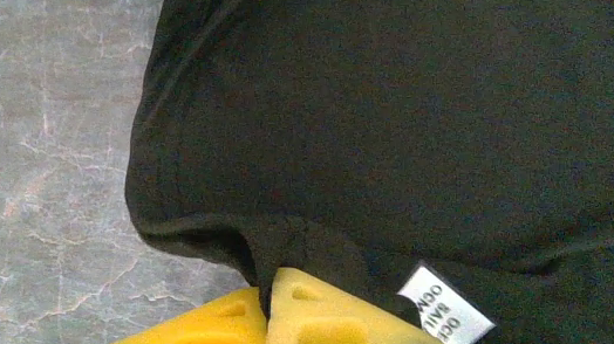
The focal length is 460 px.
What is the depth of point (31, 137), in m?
0.185
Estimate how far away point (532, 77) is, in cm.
18.1
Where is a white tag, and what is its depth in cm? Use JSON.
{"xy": [449, 317], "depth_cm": 16.3}
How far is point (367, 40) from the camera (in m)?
0.186
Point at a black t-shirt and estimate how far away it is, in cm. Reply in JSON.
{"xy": [391, 81], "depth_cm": 18.2}
